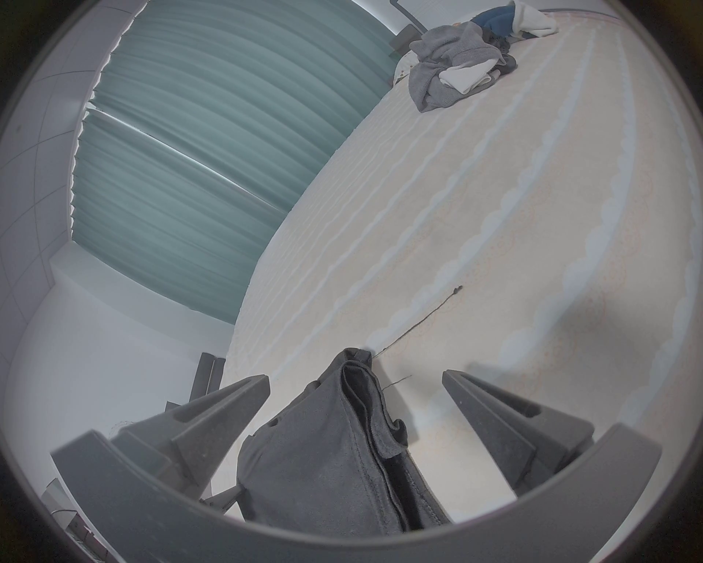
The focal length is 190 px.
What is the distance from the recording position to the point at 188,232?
54.81 inches

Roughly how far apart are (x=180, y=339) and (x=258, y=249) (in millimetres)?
1373

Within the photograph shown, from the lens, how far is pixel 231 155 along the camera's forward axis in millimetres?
1128

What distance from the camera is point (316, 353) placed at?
237mm

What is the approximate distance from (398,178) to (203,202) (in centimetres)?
175.0

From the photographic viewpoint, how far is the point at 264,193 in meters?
1.377

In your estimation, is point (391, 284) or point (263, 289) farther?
point (263, 289)

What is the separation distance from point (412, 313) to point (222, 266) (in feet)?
6.765

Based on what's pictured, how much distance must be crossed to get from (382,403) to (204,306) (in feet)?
8.330

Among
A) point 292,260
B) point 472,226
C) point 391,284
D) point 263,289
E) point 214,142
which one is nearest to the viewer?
point 472,226

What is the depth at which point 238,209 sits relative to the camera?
55.26 inches

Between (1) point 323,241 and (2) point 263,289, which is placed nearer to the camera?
(1) point 323,241

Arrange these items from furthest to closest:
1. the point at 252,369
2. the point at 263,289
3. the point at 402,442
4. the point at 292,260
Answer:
the point at 263,289, the point at 292,260, the point at 252,369, the point at 402,442

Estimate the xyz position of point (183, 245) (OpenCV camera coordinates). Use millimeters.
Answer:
(-1618, -353, 1446)

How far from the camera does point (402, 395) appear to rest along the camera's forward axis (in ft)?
0.419

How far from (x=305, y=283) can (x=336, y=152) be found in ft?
3.178

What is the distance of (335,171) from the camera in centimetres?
67.6

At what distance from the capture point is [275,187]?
136.7cm

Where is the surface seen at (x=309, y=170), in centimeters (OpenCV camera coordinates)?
(-33.0, -86.7, 133.9)

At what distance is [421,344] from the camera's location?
0.443ft

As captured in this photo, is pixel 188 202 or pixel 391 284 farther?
pixel 188 202

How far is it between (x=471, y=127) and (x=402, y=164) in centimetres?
12.6

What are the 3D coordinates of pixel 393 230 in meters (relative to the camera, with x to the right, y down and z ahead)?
(0.052, -0.064, 0.227)
